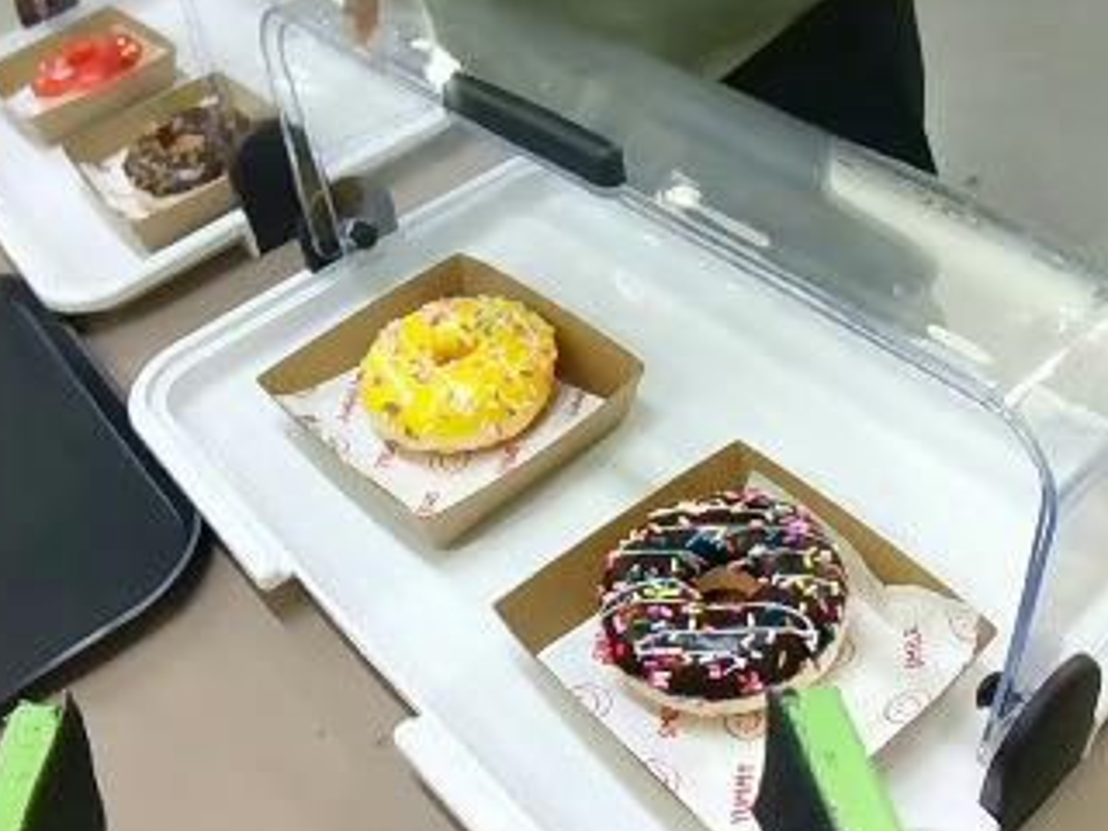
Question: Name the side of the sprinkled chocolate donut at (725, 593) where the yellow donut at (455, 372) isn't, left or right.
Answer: right

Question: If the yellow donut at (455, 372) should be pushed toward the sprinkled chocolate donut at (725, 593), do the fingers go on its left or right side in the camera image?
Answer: left

